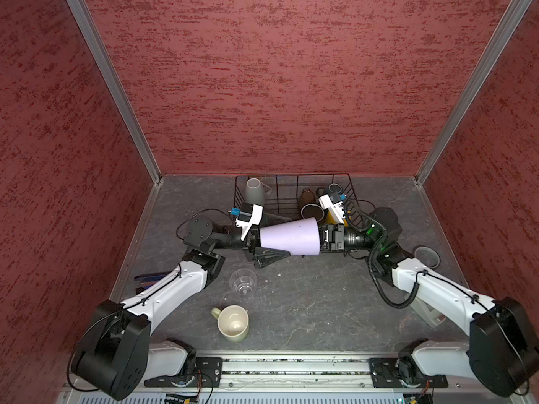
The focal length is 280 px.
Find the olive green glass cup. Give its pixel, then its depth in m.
(307, 196), 1.040 m
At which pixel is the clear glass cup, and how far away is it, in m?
(244, 279), 0.880 m
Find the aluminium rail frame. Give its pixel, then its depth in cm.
(326, 382), 74.1 cm
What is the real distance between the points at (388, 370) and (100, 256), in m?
0.916
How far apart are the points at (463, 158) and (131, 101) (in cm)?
122.1
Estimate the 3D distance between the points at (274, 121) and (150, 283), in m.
0.712
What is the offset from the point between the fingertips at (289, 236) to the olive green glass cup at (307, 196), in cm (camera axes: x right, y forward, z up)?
8.4, 39.6, 10.2
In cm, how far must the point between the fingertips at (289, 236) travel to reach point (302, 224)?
4.4
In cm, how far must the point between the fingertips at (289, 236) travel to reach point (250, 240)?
9.1
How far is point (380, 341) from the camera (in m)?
0.814
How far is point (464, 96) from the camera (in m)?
0.962
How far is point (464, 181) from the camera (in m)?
1.004
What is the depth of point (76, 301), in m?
0.786
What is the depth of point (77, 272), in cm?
78.0
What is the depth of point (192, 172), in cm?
128.0
